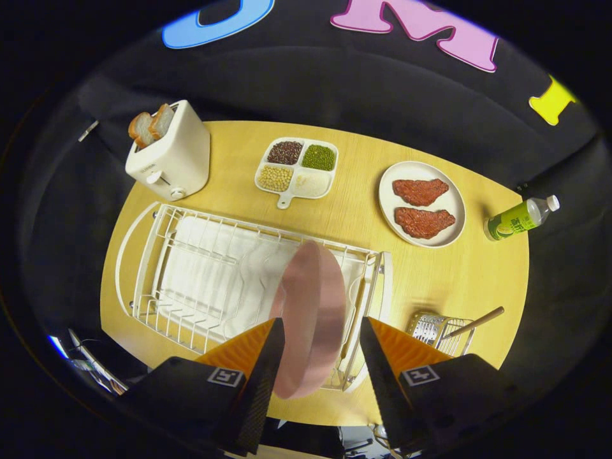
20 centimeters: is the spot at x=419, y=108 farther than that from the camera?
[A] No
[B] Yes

B

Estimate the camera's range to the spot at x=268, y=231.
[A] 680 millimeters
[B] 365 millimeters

B

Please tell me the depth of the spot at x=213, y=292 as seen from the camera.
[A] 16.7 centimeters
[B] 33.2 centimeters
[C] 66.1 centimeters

B

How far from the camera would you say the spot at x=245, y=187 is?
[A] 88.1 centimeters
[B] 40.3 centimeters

B

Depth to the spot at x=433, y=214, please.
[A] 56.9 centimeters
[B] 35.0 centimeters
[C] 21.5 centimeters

B

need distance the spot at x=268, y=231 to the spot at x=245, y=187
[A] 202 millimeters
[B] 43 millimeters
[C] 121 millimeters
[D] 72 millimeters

C

